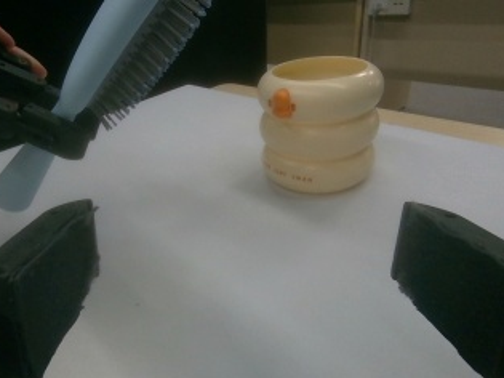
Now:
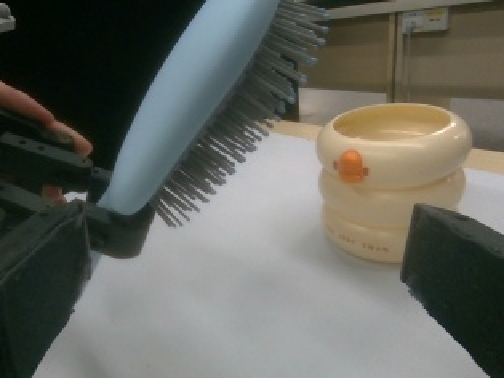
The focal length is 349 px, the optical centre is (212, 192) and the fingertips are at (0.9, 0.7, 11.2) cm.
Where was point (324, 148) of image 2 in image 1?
[262, 90]
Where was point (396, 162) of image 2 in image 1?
[319, 99]
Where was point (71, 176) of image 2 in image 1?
[28, 92]
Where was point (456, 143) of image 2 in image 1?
[371, 87]
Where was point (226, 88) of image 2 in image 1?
[154, 1]
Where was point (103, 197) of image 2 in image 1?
[55, 106]
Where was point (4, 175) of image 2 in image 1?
out of view
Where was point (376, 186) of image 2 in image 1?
[304, 122]
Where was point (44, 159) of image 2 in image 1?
[4, 73]
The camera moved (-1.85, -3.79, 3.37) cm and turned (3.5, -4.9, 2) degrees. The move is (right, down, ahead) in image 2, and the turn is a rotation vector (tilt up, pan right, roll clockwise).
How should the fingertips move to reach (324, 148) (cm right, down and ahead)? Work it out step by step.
Match in image 1: (262, 90)
Lens distortion: small
Without the rotation = (262, 90) rotated by (-3.5, 4.9, -2) degrees = (289, 109)
Disparity in y = 109 - 148 = -39 px
Pixels from centre = 109 - 192 = -83 px
Depth = (focal length * move down - pixels from centre * move ahead) / disparity = (349 * (-3.79) - (-83) * 3.37) / (-39) = (-1322.71 - (-279.71)) / (-39) = -1043 / (-39) = 26.7 cm
Right of the camera = (x - centre x) * depth / focal length = (324 - 212) * 26.7 / 349 = 8.6 cm
Down from the camera = (y - centre y) * depth / focal length = (148 - 192) * 26.7 / 349 = -3.4 cm
Offset = (right, down, depth) - fingertips = (8.6, -3.4, 26.7) - (0.9, 0.7, 11.2) = (7.7, -4.1, 15.5) cm
Between the fingers? no
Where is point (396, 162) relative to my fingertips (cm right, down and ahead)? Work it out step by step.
Match in image 1: (319, 99)
Lens distortion: small
Without the rotation = (319, 99) rotated by (-3.5, 4.9, -2) degrees = (348, 115)
Disparity in x = 348 - 396 = -48 px
Pixels from centre = 348 - 212 = 136 px
Depth = (focal length * move right - pixels from centre * move ahead) / disparity = (349 * (-1.85) - 136 * 3.37) / (-48) = (-645.65 - 458.32) / (-48) = -1103.97 / (-48) = 23.0 cm
Right of the camera = (x - centre x) * depth / focal length = (396 - 212) * 23.0 / 349 = 12.1 cm
Down from the camera = (y - centre y) * depth / focal length = (162 - 192) * 23.0 / 349 = -2.0 cm
Offset = (right, down, depth) - fingertips = (12.1, -2.0, 23.0) - (0.9, 0.7, 11.2) = (11.2, -2.7, 11.8) cm
Between the fingers? no
